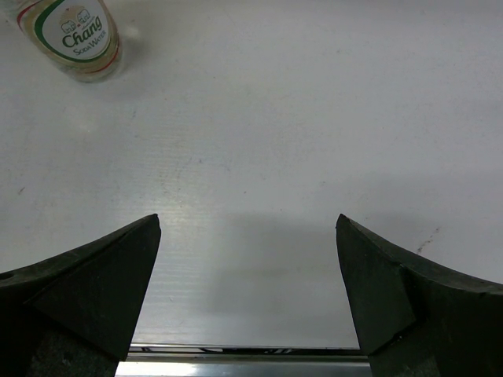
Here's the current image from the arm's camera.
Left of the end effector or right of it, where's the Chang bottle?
left
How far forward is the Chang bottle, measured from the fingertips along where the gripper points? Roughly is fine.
15 cm
